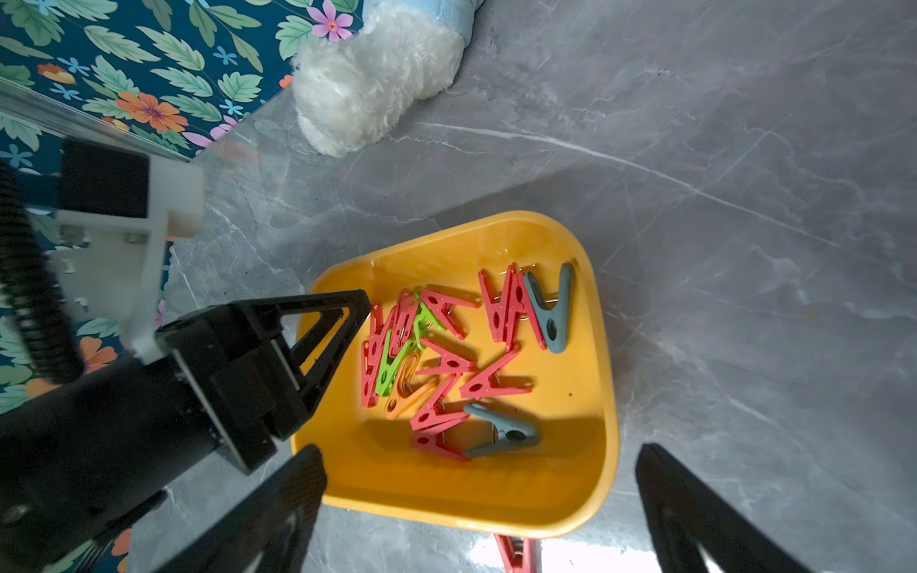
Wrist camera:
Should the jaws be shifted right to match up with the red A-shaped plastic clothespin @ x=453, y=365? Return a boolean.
False
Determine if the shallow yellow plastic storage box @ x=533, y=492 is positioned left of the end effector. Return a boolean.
False
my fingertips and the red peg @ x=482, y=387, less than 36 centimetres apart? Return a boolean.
True
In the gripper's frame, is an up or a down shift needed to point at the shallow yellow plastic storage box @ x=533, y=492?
Go down.
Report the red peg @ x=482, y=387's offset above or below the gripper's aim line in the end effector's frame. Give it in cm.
Shift 8.6 centimetres down.
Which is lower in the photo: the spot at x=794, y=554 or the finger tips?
In the photo, the spot at x=794, y=554 appears lower than the finger tips.
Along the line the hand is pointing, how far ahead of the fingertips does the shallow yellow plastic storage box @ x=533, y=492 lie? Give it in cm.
Looks like 5.3 centimetres.
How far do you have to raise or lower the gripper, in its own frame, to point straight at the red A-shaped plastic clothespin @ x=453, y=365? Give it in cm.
It's 8.5 centimetres down in the gripper's frame.
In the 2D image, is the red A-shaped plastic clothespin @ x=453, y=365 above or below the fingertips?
The red A-shaped plastic clothespin @ x=453, y=365 appears above the fingertips in the 2D image.
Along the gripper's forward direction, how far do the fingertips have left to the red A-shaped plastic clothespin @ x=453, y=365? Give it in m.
0.141 metres forward.
